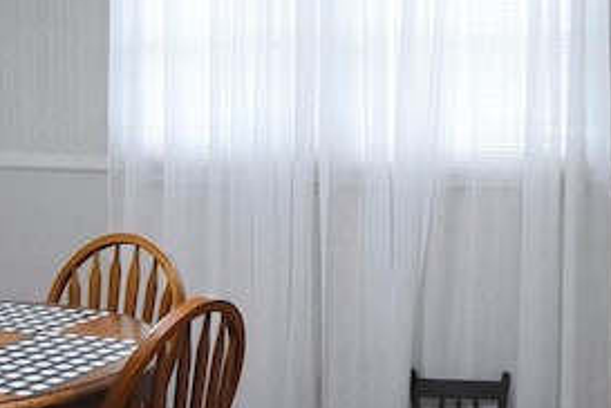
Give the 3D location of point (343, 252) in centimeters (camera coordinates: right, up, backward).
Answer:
(13, -17, -386)

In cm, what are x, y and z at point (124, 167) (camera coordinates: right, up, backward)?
(-68, 14, -413)

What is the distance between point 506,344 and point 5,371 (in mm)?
1884

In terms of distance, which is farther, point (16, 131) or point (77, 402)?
point (16, 131)

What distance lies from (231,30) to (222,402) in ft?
6.43

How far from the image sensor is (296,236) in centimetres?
386

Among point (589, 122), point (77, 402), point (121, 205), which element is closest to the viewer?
point (77, 402)

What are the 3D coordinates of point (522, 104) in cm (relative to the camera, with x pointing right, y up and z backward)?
(71, 33, -358)

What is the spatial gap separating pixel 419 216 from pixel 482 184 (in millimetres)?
235

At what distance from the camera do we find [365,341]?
383cm

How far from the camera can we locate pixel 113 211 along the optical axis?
4.18 metres

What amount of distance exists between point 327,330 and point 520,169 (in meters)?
0.88

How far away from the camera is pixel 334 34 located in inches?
149

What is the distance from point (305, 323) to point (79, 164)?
1.13 m

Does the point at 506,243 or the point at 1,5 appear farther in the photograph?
the point at 1,5

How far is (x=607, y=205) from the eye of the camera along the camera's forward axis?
3.50 metres

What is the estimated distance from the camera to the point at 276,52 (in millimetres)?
3856

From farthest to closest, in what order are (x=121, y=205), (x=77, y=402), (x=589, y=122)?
(x=121, y=205)
(x=589, y=122)
(x=77, y=402)

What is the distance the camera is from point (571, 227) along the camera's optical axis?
11.5 feet

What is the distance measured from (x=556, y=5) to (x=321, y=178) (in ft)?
3.21

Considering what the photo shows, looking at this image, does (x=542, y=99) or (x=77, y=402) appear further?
(x=542, y=99)

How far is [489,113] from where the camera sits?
143 inches

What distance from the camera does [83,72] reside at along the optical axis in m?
4.26
